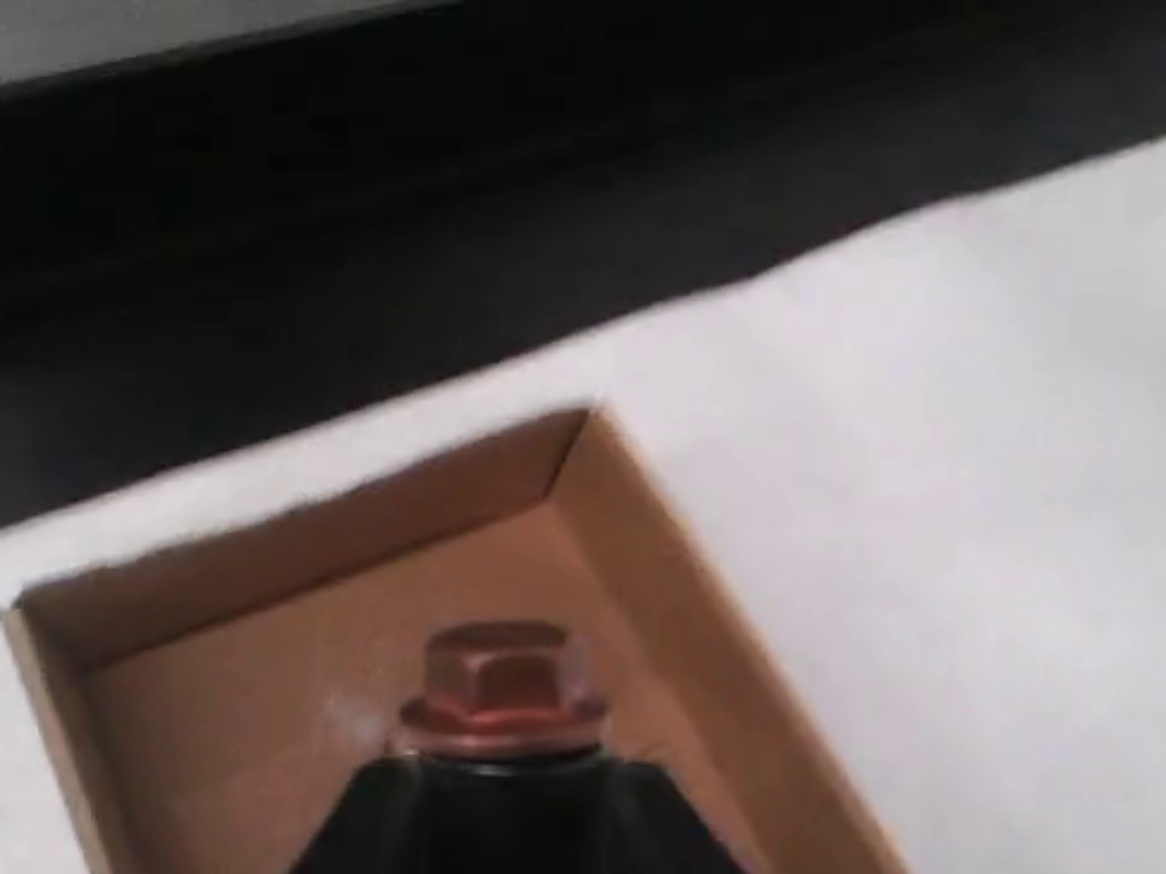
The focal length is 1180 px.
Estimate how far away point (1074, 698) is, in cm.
30.4
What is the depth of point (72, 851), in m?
0.261
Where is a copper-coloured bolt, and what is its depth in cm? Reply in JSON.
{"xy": [507, 693], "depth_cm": 10.5}
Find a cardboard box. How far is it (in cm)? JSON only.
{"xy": [216, 679], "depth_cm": 27.8}
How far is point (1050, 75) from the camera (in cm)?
41.2
